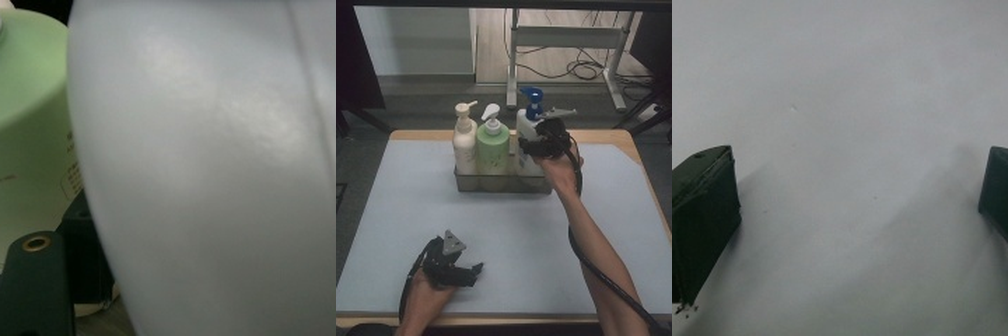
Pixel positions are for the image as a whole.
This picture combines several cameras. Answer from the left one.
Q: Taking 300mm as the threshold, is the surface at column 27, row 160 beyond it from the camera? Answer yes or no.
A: no
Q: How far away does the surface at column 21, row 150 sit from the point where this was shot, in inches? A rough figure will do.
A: 5in
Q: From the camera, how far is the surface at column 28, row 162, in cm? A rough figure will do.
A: 12cm
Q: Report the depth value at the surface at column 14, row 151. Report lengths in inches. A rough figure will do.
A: 5in
